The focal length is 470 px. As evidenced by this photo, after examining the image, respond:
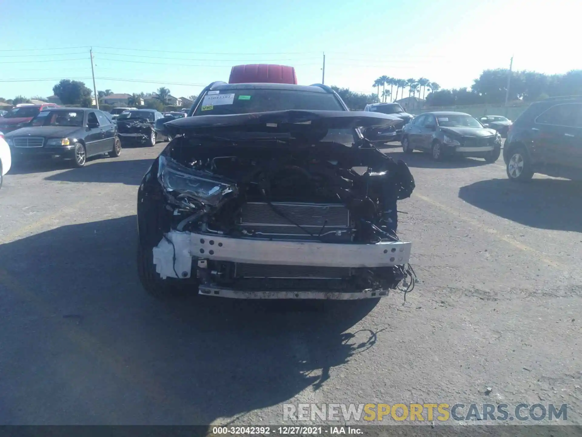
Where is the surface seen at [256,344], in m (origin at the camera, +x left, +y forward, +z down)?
(0.27, 3.59, 0.96)

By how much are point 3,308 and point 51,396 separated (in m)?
1.55

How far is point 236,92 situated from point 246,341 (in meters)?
3.16

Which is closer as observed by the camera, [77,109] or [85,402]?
[85,402]

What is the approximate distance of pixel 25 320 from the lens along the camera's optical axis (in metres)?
3.83

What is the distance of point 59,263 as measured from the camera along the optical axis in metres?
5.09

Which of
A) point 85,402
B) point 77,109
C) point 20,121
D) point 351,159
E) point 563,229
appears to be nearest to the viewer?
point 85,402

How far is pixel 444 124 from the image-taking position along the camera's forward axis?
1531cm

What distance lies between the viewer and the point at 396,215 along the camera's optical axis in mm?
3912

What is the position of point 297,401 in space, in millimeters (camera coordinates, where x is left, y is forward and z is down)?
(-42, 2932, 1139)

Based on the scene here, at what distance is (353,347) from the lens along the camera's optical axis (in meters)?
3.60

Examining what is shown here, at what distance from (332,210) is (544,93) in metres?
64.4

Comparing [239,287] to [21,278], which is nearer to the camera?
[239,287]

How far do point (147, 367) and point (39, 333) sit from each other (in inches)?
41.0

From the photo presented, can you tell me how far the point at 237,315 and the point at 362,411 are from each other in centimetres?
153

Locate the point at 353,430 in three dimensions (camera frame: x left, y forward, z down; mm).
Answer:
(-363, 2713, 1219)

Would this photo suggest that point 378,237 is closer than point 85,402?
No

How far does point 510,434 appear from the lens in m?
2.71

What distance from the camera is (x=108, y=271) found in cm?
489

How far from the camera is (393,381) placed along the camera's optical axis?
3.16 meters

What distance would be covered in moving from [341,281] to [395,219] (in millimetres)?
780

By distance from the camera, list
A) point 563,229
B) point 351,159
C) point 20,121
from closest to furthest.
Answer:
point 351,159
point 563,229
point 20,121

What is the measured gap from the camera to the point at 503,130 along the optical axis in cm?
2738
